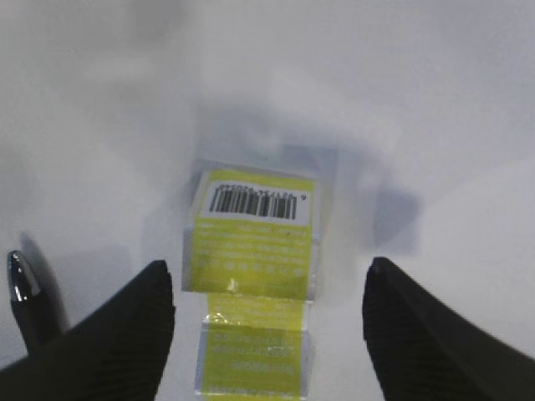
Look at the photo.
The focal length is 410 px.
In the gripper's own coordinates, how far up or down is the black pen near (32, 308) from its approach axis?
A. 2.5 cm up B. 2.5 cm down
B. 2.5 cm down
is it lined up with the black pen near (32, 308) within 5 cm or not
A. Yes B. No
B. No
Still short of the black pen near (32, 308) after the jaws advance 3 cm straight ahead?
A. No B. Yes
A. No
